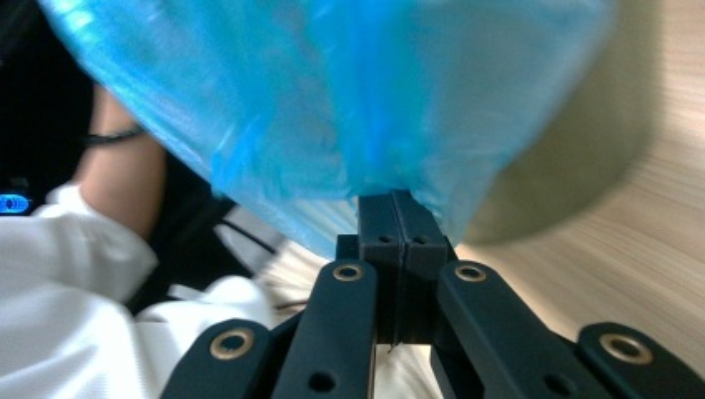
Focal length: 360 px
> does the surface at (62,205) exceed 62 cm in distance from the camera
nope
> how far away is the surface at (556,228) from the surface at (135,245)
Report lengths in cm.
about 43.5 cm
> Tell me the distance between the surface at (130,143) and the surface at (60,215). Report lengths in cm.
about 10.1 cm
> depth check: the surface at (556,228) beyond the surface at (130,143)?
nope
